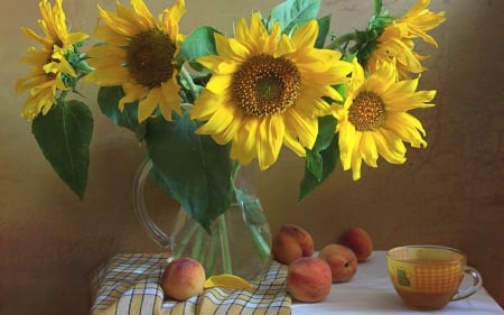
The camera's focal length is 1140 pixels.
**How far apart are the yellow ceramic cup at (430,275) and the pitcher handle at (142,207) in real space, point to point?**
1.5 ft

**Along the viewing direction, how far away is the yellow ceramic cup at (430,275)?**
5.2 ft

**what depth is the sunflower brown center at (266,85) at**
4.8 ft

